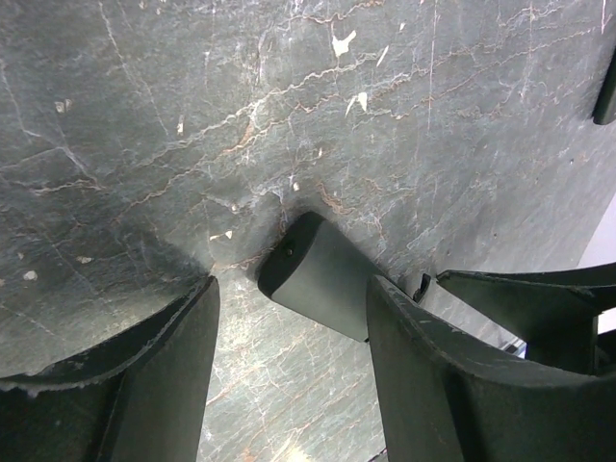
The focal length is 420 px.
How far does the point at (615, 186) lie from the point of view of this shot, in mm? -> That's 572 millimetres.
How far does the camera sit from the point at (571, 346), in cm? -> Estimated at 25.4 centimetres.
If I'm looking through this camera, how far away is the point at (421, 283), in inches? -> The camera is 10.9 inches from the point at (421, 283).
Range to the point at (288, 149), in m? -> 0.146 metres, roughly.
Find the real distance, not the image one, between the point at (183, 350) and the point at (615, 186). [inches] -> The distance is about 25.9 inches.
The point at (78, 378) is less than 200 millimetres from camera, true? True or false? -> true
